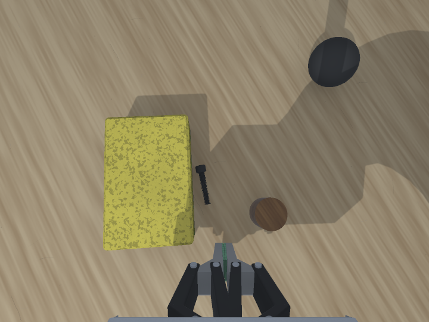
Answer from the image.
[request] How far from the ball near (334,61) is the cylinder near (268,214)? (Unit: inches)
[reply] 5.5 inches.
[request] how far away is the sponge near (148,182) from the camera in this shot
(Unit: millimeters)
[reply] 175 millimeters.
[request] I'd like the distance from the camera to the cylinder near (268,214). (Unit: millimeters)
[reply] 189 millimeters.
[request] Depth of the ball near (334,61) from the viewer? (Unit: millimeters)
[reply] 197 millimeters.
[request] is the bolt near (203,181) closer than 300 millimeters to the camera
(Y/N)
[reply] Y.
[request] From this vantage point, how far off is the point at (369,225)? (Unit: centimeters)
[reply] 21.5 centimeters.
